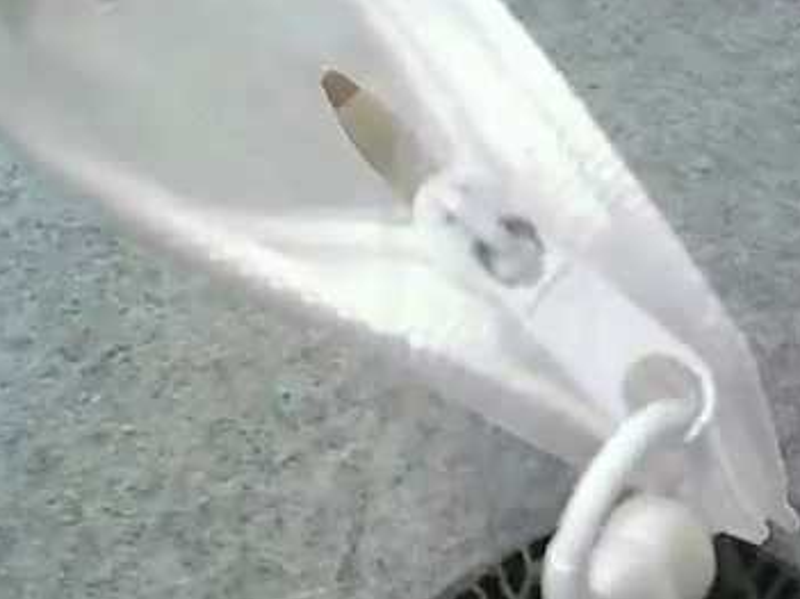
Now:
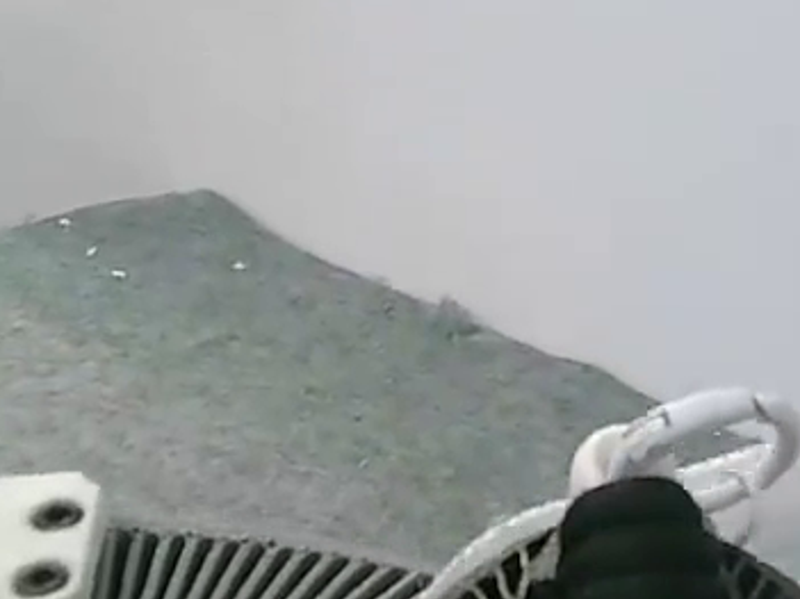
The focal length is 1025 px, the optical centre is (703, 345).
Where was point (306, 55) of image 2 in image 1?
out of view
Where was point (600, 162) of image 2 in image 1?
out of view
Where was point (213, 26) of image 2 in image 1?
out of view
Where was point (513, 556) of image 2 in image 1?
on the gripper
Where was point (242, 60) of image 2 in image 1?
out of view
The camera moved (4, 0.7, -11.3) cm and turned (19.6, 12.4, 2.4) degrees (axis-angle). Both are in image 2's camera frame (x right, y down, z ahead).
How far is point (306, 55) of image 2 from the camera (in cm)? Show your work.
In image 1: out of view, so can't triangulate
Depth by eye ≈ 75.4 cm
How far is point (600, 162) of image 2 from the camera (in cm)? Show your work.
In image 1: out of view, so can't triangulate
Depth by eye ≈ 65.9 cm
